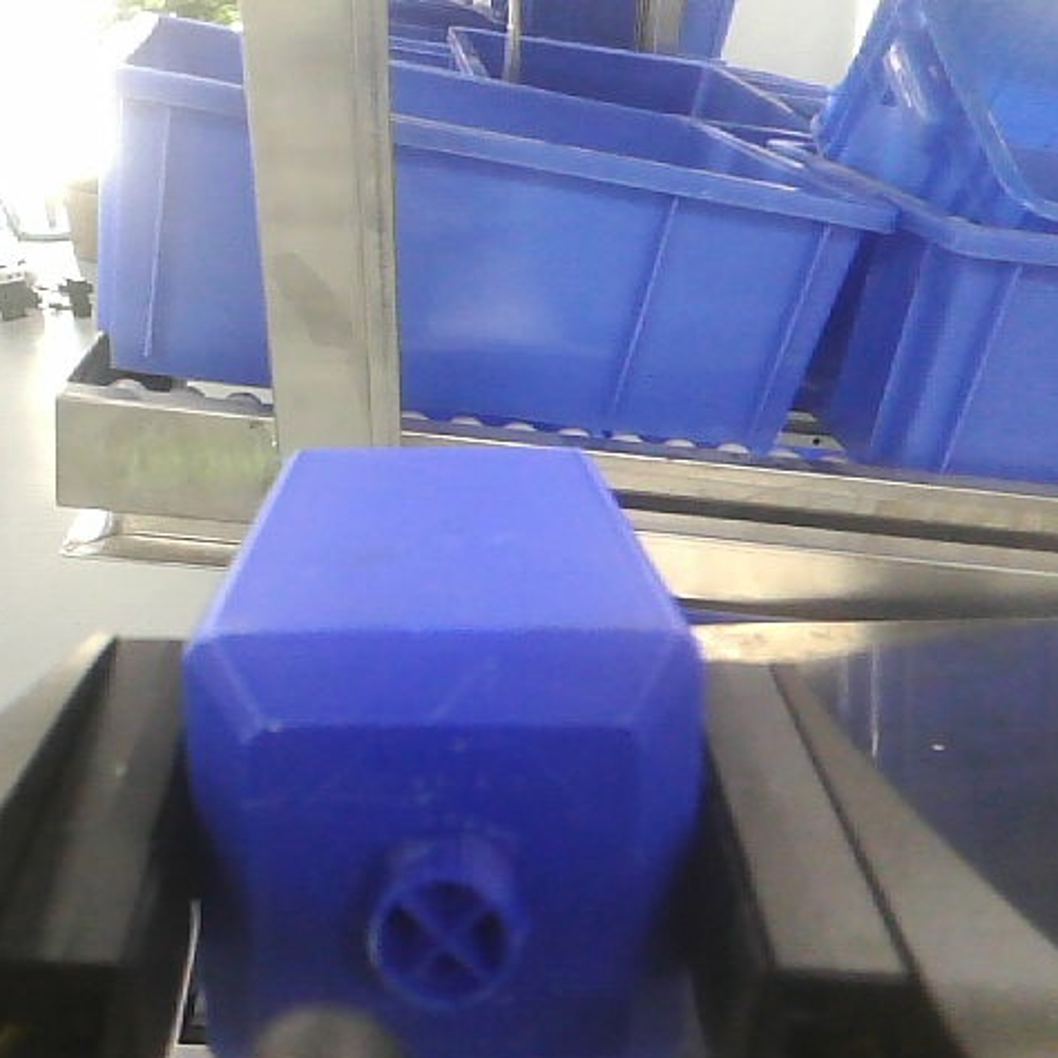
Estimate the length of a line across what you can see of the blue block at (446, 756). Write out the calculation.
Physical size: about 4.1 cm
Opposite edges: (190, 756), (701, 756)
Size in pixels = 701 - 190 = 511 px
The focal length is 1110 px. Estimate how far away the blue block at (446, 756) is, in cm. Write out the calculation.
Depth = focal length * physical size / size in pixels = 1110 * 4.1 / 511 = 8.9 cm
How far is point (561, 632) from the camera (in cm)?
8.3
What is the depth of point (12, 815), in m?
0.080
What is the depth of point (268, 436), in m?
0.594
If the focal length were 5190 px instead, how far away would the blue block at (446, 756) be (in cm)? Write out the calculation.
Depth = focal length * physical size / size in pixels = 5190 * 4.1 / 511 = 41.6 cm
